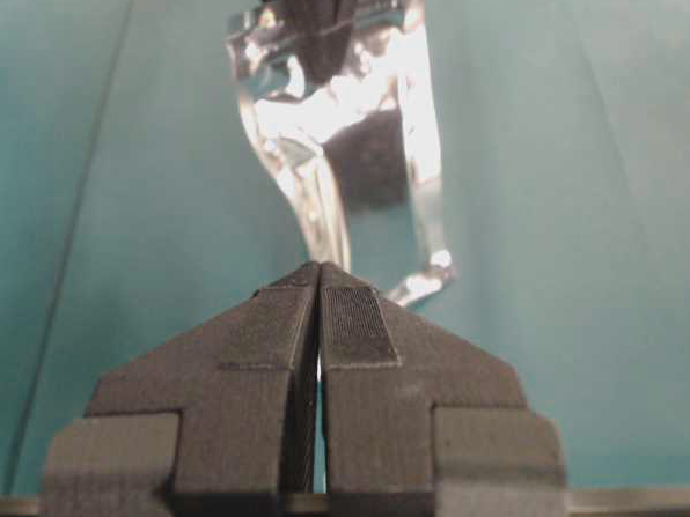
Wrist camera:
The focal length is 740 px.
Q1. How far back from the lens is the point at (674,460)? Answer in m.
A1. 0.368m

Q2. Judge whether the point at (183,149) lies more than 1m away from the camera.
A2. no

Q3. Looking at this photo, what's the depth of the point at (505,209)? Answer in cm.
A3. 45.3cm

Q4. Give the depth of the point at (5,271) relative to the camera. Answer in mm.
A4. 429mm

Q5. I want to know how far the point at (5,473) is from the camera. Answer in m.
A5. 0.362m

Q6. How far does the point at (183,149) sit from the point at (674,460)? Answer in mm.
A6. 338mm

